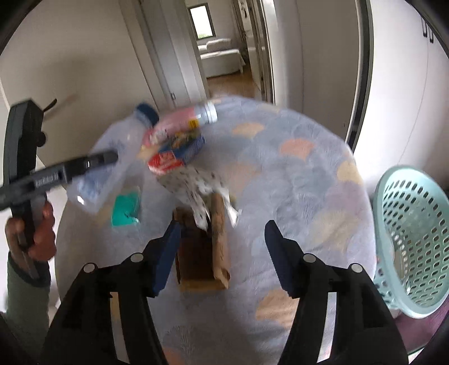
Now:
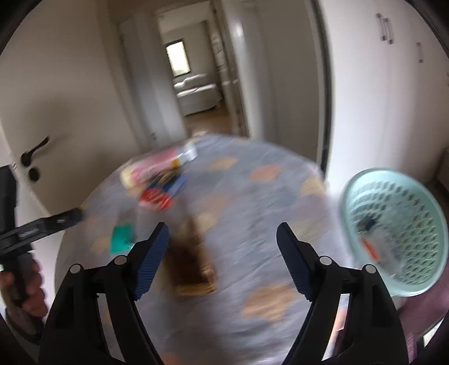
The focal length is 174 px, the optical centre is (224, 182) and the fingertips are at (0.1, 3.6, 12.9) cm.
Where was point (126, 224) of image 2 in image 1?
[131, 193]
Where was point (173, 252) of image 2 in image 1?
[185, 235]
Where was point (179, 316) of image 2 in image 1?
[185, 310]
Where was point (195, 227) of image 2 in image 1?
[211, 203]
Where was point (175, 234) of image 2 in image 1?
[188, 209]
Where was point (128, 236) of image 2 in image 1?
[132, 207]
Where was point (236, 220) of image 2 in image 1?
[260, 200]
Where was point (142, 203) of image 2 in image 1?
[152, 168]
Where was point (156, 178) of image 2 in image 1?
[170, 140]
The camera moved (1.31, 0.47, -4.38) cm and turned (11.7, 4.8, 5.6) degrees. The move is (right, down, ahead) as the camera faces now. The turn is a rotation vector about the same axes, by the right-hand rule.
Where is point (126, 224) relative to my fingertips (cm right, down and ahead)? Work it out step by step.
Match in image 1: (131, 193)
Lens distortion: too large to triangulate
Estimated depth ≈ 27.6 cm
Right of the camera ≈ -17.9 cm
Down from the camera ≈ 7.8 cm
Offset = (right, down, depth) - fingertips = (-17.9, 7.8, 27.6) - (0.1, 3.6, 12.9) = (-18.0, 4.2, 14.7) cm
Would the fingertips close on that exact spot? no
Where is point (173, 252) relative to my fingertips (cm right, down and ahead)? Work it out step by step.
Match in image 1: (185, 235)
Lens distortion: too large to triangulate
Estimated depth ≈ 21.9 cm
Right of the camera ≈ -7.1 cm
Down from the camera ≈ 9.7 cm
Offset = (right, down, depth) - fingertips = (-7.1, 9.7, 21.9) - (0.1, 3.6, 12.9) = (-7.2, 6.1, 9.0) cm
Would the fingertips close on that exact spot? no
